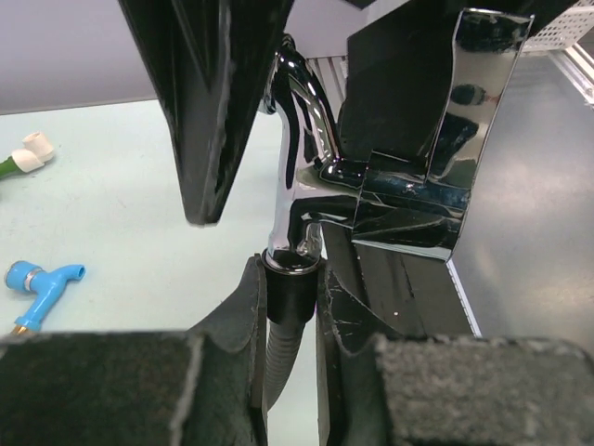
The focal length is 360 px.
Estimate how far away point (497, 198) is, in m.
0.557
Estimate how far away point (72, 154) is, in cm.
62.8
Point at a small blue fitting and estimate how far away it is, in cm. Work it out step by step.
Pixel: (25, 278)
Edge pixels: (13, 265), (57, 301)
Span in pixels = √((57 - 13)² + (301 - 265)²) = 57 px
Real span ≈ 7.4 cm
Distance from the camera = focal length · real span / span in pixels = 360 · 7.4 / 57 = 46.7 cm
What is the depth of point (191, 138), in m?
0.094
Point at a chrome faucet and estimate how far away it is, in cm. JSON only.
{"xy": [403, 202], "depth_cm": 10.6}
